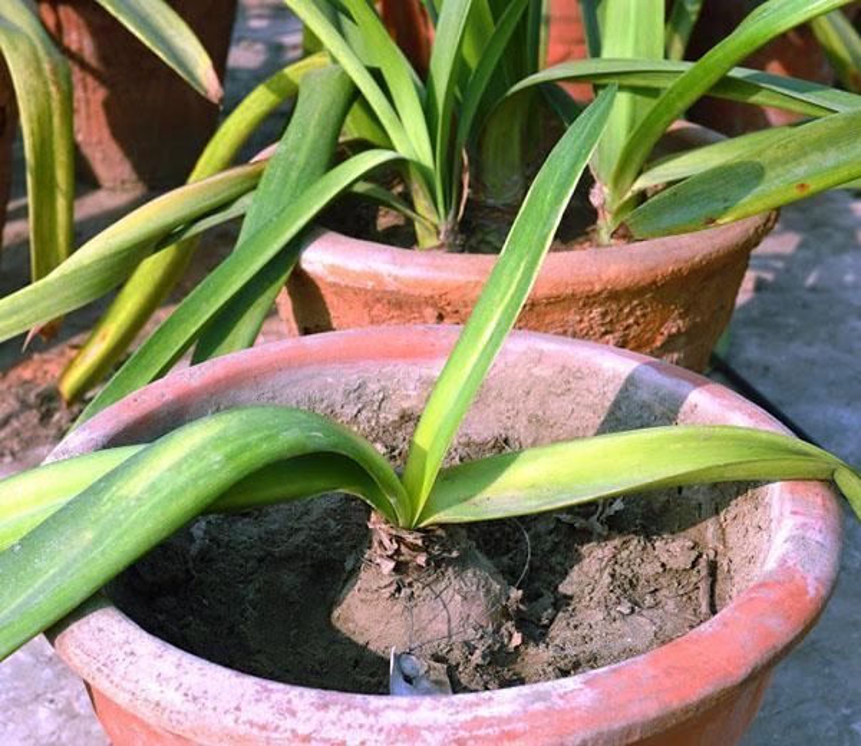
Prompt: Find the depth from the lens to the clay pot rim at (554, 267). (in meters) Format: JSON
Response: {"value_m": 1.240}

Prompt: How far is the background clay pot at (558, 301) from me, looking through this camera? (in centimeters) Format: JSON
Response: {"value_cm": 125.6}

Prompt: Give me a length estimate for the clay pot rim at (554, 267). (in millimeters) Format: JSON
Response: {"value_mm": 297}

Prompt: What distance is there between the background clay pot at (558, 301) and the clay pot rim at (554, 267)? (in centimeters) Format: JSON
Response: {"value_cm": 2.7}

